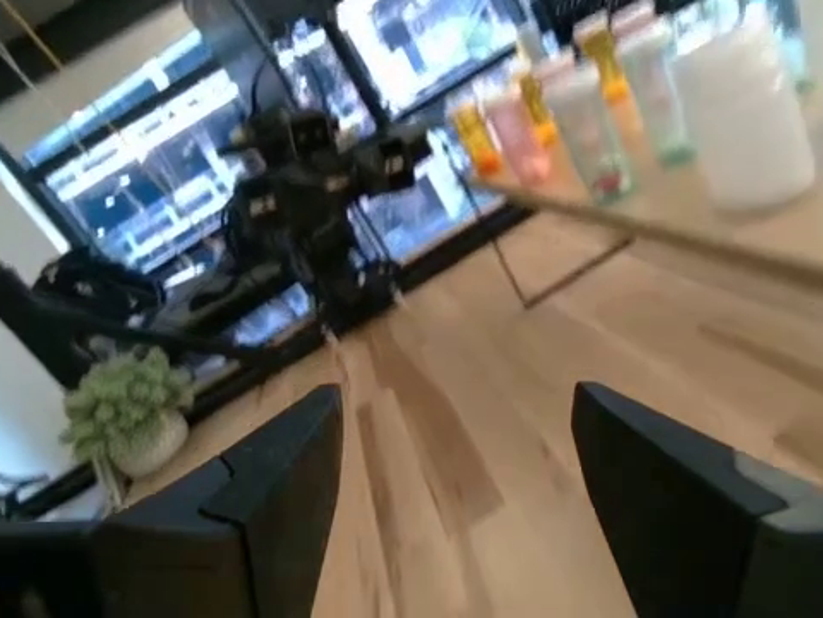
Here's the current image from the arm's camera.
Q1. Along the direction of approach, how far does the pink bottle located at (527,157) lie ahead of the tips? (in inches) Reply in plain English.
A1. The approach depth from the fingertips to the pink bottle located at (527,157) is about 10.8 in.

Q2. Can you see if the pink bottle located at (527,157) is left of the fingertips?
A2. no

